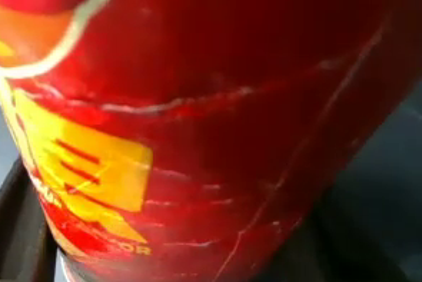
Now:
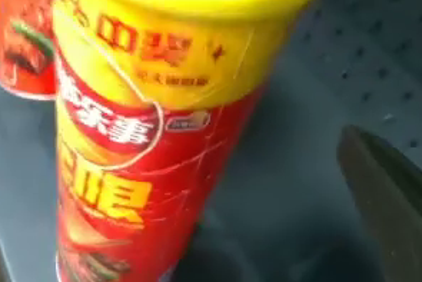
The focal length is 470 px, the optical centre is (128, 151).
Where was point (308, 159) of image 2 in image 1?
out of view
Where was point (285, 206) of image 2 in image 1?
out of view
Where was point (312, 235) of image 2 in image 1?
out of view
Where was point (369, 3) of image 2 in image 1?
out of view
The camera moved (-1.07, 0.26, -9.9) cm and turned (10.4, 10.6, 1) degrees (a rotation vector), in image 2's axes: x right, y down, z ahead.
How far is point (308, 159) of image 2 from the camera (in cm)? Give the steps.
Match in image 1: out of view, so can't triangulate
Depth: about 35.1 cm
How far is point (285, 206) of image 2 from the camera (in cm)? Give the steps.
Match in image 1: out of view, so can't triangulate
Depth: about 32.3 cm
